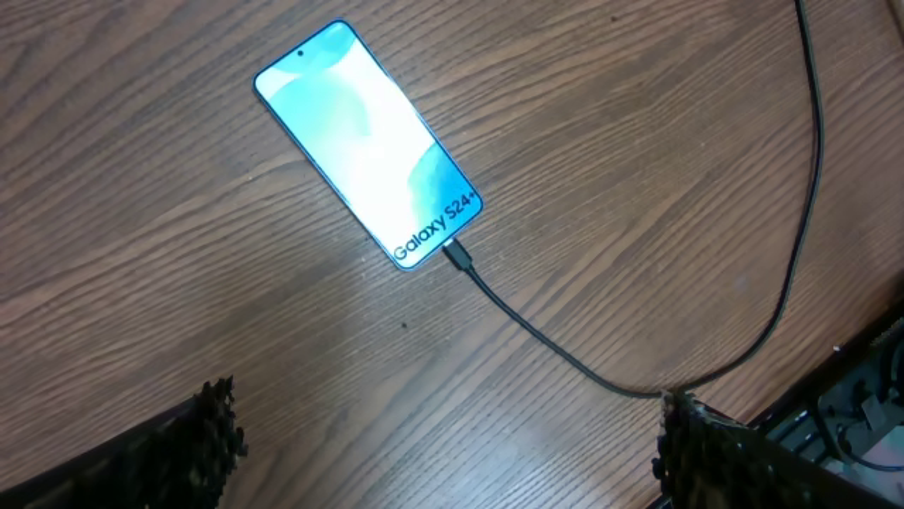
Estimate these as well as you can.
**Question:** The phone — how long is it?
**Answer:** about 15.7 centimeters

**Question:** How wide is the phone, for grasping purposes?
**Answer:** about 7.6 centimeters

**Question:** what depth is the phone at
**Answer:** about 29.6 centimeters

